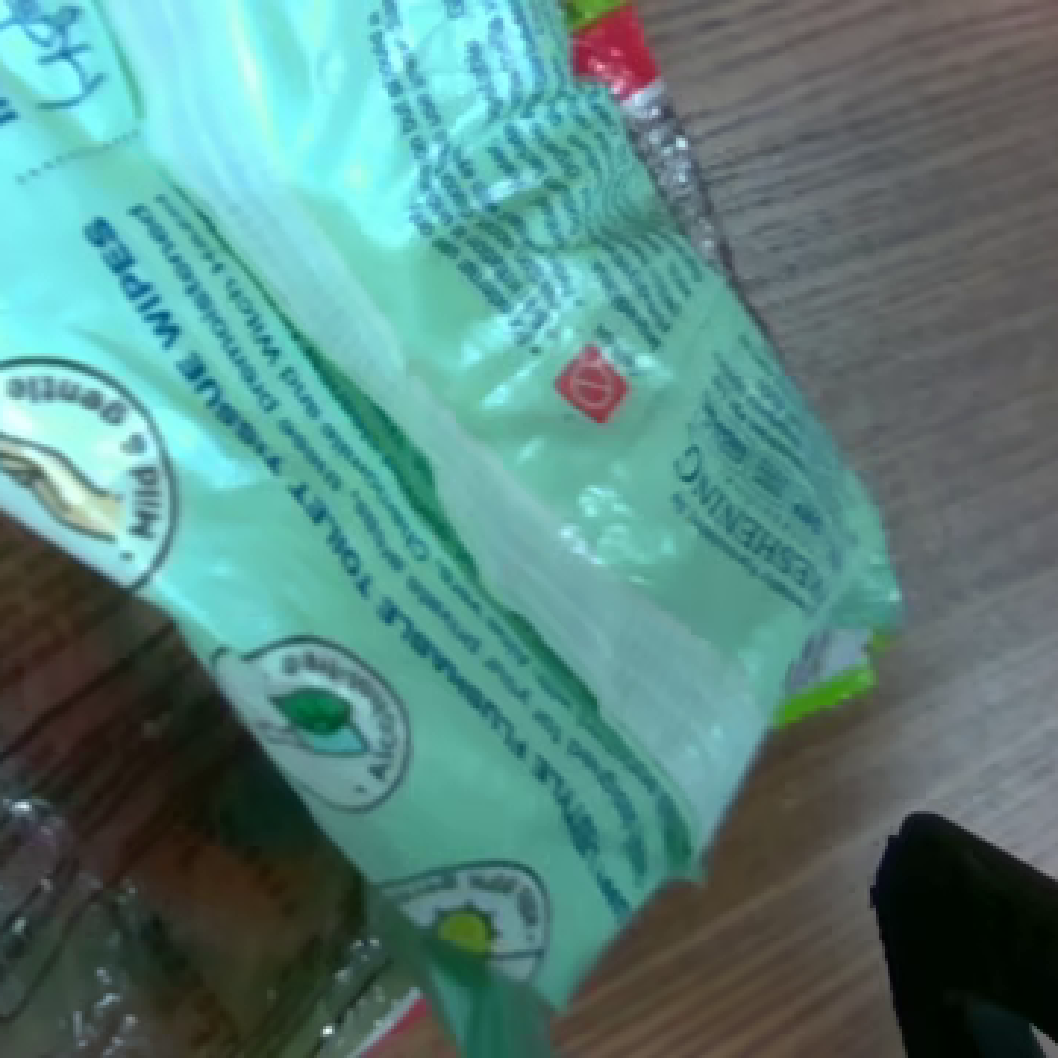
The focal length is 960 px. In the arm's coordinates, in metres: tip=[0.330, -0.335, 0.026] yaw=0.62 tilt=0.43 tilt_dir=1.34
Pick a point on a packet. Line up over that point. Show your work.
Packet: at (236, 263)
Spot straight below the gripper: (401, 869)
Offset right in the picture ≈ -0.018 m
Offset up in the picture ≈ 0.057 m
Picture right, in the arm's axes = (cos(yaw), sin(yaw)) = (cos(0.62), sin(0.62)) = (0.814, 0.581)
Picture up, in the arm's axes = (-sin(yaw), cos(yaw)) = (-0.581, 0.814)
Move = offset right × picture right + offset up × picture up = -0.018 × (0.814, 0.581) + 0.057 × (-0.581, 0.814) = (-0.048, 0.036) m
New position = tip + move = (0.330, -0.335) + (-0.048, 0.036) = (0.282, -0.299) m
Distance to move = √((-0.048)² + 0.036²) = 0.060 m
Already lined up (within 0.02 m)? 0.060 ≥ 0.02, so no
